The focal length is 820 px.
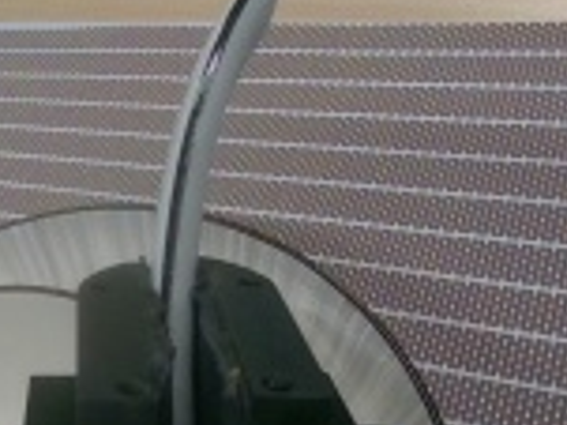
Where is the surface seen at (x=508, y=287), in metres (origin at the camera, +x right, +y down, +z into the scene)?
(0.053, 0.019, 0.214)

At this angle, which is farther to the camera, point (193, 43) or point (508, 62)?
point (193, 43)

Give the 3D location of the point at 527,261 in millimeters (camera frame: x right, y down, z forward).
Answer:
(57, 13, 217)

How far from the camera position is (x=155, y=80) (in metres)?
0.29

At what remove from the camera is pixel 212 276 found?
0.12 m

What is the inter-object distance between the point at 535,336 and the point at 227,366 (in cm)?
13.5

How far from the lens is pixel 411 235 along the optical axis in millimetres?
229

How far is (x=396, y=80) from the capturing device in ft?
0.86

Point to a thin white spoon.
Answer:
(212,103)

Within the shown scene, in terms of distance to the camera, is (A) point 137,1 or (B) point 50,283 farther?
(A) point 137,1

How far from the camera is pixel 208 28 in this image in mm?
299

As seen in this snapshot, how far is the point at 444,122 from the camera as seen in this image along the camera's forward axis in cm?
25.0

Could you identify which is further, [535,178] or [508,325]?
[535,178]

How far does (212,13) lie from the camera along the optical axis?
0.34 meters

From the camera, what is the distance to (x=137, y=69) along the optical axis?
0.29 metres

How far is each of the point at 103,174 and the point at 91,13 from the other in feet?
0.40

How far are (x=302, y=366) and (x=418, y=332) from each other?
130mm
